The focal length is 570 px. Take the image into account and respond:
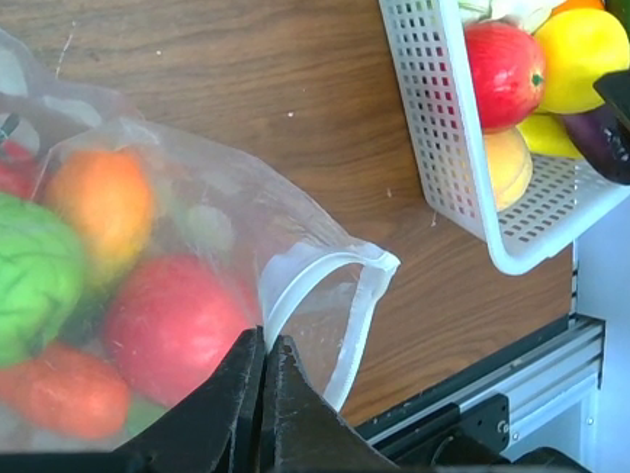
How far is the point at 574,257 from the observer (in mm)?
704

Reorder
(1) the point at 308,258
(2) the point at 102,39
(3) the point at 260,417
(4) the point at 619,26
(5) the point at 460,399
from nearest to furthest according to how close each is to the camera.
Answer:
(3) the point at 260,417
(1) the point at 308,258
(2) the point at 102,39
(4) the point at 619,26
(5) the point at 460,399

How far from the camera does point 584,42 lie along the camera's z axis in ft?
1.352

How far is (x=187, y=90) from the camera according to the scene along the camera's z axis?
1.211 feet

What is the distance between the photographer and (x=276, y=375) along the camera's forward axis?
10.8 cm

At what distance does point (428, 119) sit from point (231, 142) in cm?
15.4

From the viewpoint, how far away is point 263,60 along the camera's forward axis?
396 millimetres

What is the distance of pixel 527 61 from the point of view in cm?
39.4

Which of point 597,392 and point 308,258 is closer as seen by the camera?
point 308,258

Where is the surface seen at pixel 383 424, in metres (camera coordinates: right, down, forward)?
(0.065, 0.179, 0.536)

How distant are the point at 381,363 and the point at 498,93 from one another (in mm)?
257

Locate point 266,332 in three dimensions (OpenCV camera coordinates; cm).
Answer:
(-1.2, 2.3, 13.5)

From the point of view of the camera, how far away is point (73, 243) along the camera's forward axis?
0.254m

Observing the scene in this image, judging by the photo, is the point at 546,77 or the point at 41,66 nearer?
the point at 41,66

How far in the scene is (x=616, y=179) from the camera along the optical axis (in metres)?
0.486

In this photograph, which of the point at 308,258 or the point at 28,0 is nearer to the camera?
the point at 308,258

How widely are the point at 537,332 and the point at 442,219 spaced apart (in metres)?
0.233

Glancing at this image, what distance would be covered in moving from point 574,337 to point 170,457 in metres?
0.730

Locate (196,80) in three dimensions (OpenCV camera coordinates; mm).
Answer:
(-78, -102, 371)

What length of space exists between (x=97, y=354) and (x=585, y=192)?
16.75 inches

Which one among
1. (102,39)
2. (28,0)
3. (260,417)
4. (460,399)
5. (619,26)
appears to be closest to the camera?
(260,417)

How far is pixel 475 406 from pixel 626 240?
0.908ft

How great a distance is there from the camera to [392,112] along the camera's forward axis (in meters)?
0.473
